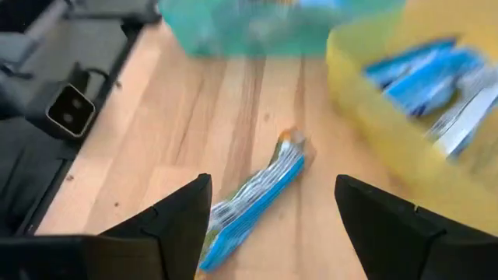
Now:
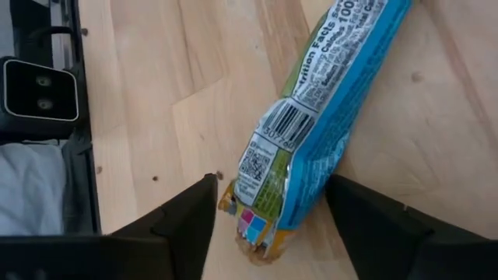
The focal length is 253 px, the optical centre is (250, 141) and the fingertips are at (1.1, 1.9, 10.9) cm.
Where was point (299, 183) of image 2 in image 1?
[218, 246]
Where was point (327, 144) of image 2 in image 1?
[238, 231]
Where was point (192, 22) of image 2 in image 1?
[194, 127]
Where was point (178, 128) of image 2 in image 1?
[151, 180]
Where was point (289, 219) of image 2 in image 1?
[207, 264]
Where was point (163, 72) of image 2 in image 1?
[161, 143]
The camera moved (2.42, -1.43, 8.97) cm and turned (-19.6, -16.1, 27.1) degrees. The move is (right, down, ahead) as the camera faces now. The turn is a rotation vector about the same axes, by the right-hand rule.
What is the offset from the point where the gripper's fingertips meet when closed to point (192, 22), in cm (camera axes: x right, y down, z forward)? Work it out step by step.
In image 1: (194, 127)
Lens distortion: small
Corrected for the turn = (194, 127) rotated by (19.6, 16.1, -27.1) degrees = (242, 52)
Disparity in x = 242 - 192 = 50 px
Pixels from centre = 242 - 250 = -8 px
Depth = (focal length * move right - pixels from centre * move ahead) / disparity = (253 * 2.42 - (-8) * 8.97) / 50 = (612.26 - (-71.76)) / 50 = 684.02 / 50 = 13.7 cm
Right of the camera = (x - centre x) * depth / focal length = (192 - 250) * 13.7 / 253 = -3.1 cm
Down from the camera = (y - centre y) * depth / focal length = (22 - 141) * 13.7 / 253 = -6.4 cm
From the fingertips = (right, down, depth) - fingertips = (-3.1, -6.4, 13.7) - (1.1, 1.9, 10.9) = (-4.2, -8.3, 2.8) cm
Between the fingers? no
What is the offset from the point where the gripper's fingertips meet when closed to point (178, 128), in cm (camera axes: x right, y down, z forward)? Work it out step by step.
In image 1: (151, 180)
Lens distortion: small
Corrected for the turn = (151, 180) rotated by (19.6, 16.1, -27.1) degrees = (232, 118)
Disparity in x = 232 - 178 = 54 px
Pixels from centre = 232 - 250 = -18 px
Depth = (focal length * move right - pixels from centre * move ahead) / disparity = (253 * 2.42 - (-18) * 8.97) / 54 = (612.26 - (-161.46)) / 54 = 773.72 / 54 = 14.3 cm
Right of the camera = (x - centre x) * depth / focal length = (178 - 250) * 14.3 / 253 = -4.1 cm
Down from the camera = (y - centre y) * depth / focal length = (128 - 141) * 14.3 / 253 = -0.7 cm
From the fingertips = (right, down, depth) - fingertips = (-4.1, -0.7, 14.3) - (1.1, 1.9, 10.9) = (-5.2, -2.6, 3.4) cm
Between the fingers? no
